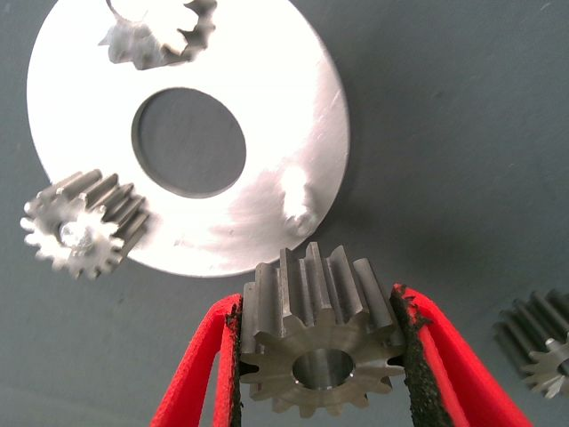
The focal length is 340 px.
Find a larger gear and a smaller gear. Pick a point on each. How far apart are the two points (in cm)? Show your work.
Larger gear: at (321, 334), depth: about 8.0 cm
Smaller gear: at (85, 221), depth: about 13.5 cm
Offset in the image plane: about 9.2 cm
Depth offset = 13.5 - 8.0 = 5.5 cm
Straight-line distance = sqrt(offset in the image plane^2 + depth offset^2) = sqrt(9.2^2 + 5.5^2) = 10.7 cm
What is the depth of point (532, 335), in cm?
18.0
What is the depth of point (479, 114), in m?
0.148
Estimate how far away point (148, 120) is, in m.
0.150
